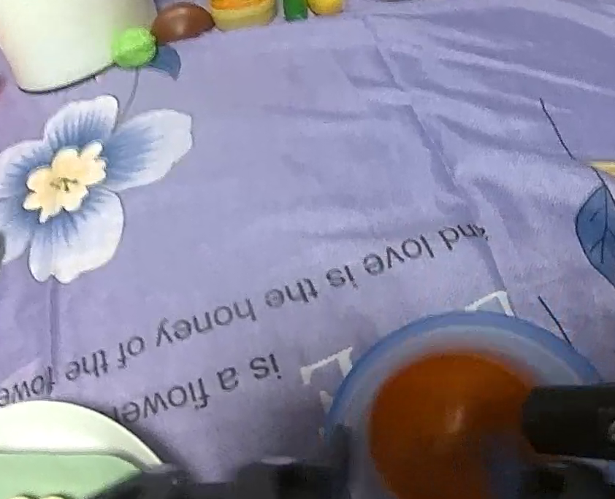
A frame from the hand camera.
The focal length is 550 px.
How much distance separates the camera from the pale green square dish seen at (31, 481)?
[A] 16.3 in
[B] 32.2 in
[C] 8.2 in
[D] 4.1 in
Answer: [C]
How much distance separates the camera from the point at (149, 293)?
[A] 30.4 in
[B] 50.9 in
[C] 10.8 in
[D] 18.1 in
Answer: [C]
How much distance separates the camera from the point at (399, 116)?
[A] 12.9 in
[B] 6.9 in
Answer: [A]
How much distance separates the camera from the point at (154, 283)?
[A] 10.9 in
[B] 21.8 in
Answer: [A]
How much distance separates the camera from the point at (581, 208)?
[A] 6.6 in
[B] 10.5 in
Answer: [B]
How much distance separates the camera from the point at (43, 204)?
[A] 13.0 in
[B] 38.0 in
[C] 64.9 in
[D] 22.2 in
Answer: [A]
